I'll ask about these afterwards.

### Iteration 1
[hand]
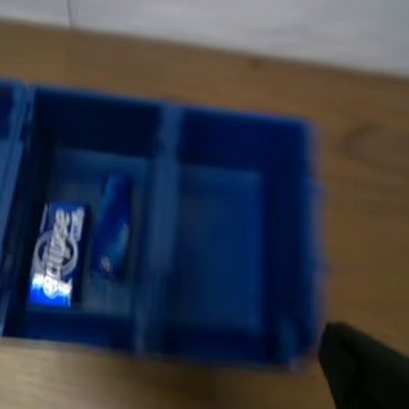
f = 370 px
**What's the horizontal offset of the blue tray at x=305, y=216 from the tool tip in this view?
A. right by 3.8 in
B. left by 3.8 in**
A


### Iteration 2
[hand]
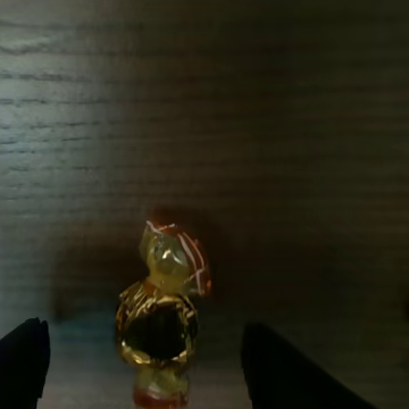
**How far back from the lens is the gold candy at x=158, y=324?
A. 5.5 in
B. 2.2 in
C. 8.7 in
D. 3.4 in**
D


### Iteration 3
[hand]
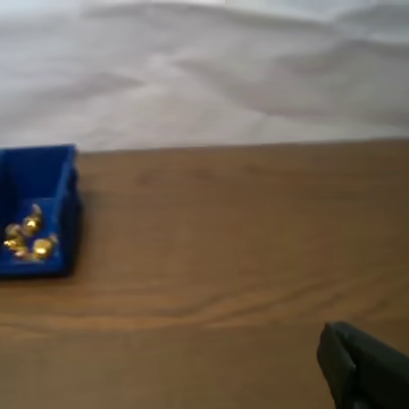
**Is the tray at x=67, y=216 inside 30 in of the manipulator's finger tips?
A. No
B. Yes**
B

